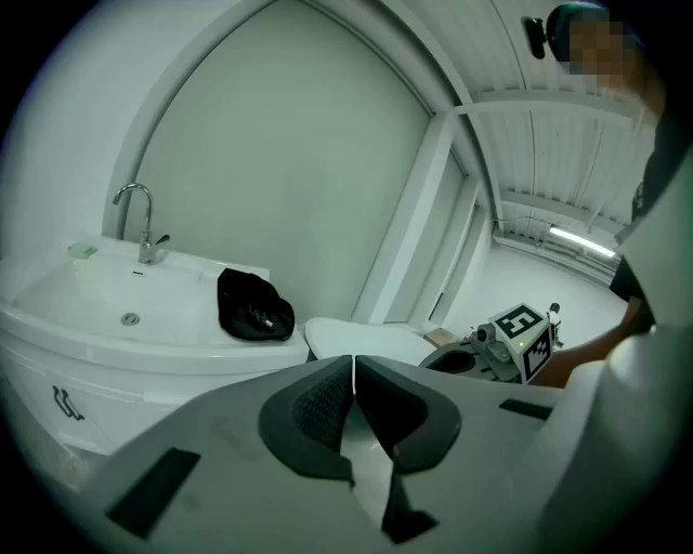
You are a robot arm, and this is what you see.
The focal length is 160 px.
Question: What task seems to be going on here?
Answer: Probably handling the dark bundle by the basin with grippers

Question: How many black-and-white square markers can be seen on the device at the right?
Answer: Two

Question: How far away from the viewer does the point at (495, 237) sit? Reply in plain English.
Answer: Approximately 2722 mm.

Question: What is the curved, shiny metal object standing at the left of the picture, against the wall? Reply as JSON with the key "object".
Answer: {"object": "faucet"}

